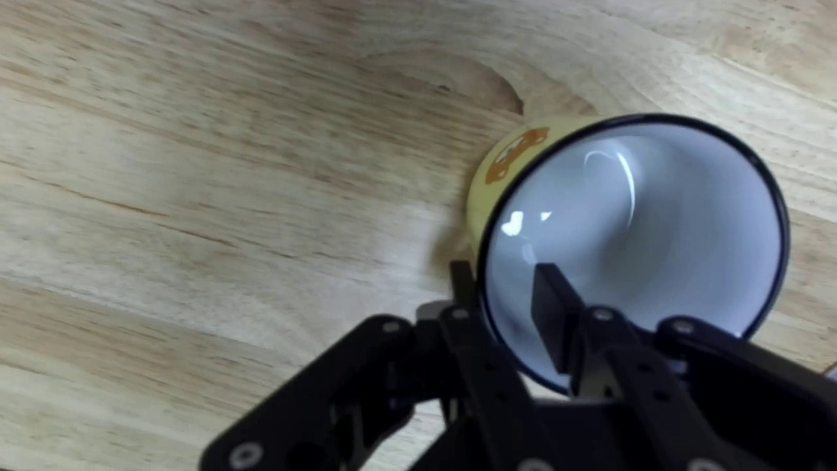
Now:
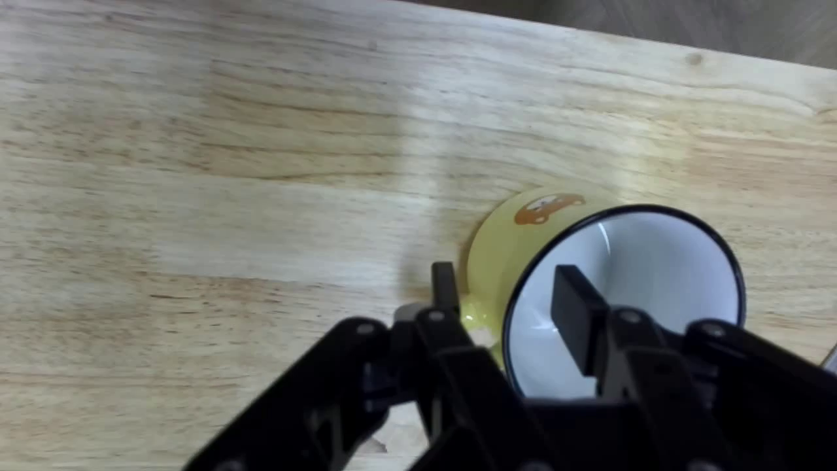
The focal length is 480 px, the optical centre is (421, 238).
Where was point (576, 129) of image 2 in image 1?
out of view
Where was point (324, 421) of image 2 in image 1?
on the gripper
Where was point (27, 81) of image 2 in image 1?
out of view
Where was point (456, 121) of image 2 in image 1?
out of view
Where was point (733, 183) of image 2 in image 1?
out of view
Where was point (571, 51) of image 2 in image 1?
out of view
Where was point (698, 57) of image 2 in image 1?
out of view
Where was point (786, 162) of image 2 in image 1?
out of view
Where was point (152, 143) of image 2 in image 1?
out of view
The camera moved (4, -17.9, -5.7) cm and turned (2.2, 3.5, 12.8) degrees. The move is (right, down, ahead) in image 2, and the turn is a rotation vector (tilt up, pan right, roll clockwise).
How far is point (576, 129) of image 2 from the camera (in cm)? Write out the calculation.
Match in image 1: out of view, so can't triangulate
Estimated depth ≈ 24.5 cm
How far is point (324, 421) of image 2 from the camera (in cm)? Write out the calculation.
Match in image 1: it moves with the camera, so can't triangulate
Estimated depth ≈ 9.3 cm
